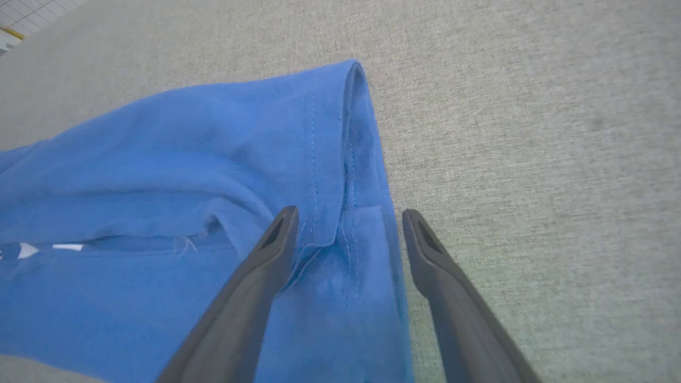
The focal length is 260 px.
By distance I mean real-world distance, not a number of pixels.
| direct distance the spot at (115, 266)–the spot at (73, 282) | 2.9 cm |
| farther from camera (the spot at (262, 204) vs the spot at (77, 140)) | the spot at (77, 140) |
| the spot at (130, 17) z-depth | 20.4 cm |
| point-to-point distance the spot at (171, 147)–the spot at (262, 204) | 6.5 cm |
| the spot at (73, 282) distance from viewpoint | 13.7 cm |
